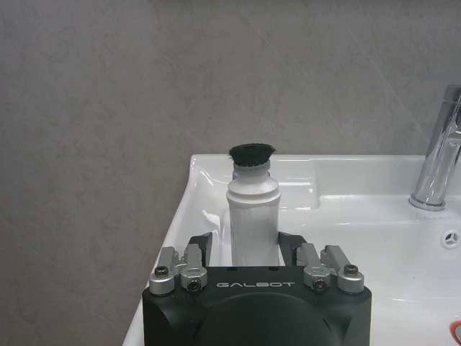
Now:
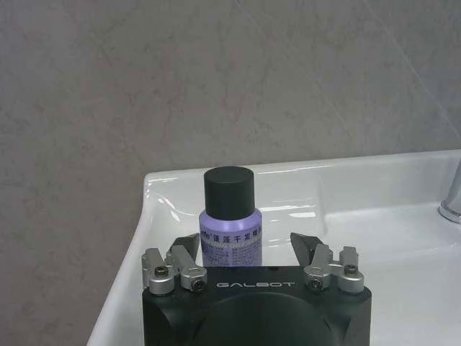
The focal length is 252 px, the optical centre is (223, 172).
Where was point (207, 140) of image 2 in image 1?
[236, 134]
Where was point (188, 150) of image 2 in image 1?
[222, 139]
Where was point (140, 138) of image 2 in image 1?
[193, 129]
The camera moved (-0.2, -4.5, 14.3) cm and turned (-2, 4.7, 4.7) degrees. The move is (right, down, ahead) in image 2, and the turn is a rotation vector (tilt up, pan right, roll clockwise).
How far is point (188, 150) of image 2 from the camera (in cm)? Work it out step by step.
In image 1: (222, 139)
Lens distortion: small
Without the rotation = (222, 139) rotated by (2, -4.7, -4.7) degrees = (198, 131)
Disparity in y = 131 − 150 = -19 px
Pixels from centre = 131 − 172 = -41 px
Depth = (focal length × move down − pixels from centre × move ahead) ÷ disparity = (252 × (-4.5) − (-41) × 14.3) ÷ (-19) = (-1134 − (-586.3)) ÷ (-19) = -547.7 ÷ (-19) = 28.8 cm
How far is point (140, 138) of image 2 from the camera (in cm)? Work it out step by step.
In image 1: (193, 129)
Lens distortion: small
Without the rotation = (193, 129) rotated by (2, -4.7, -4.7) degrees = (168, 123)
Disparity in x = 168 − 140 = 28 px
Pixels from centre = 168 − 223 = -55 px
Depth = (focal length × move right − pixels from centre × move ahead) ÷ disparity = (252 × (-0.2) − (-55) × 14.3) ÷ 28 = (-50.4 − (-786.5)) ÷ 28 = 736.1 ÷ 28 = 26.3 cm
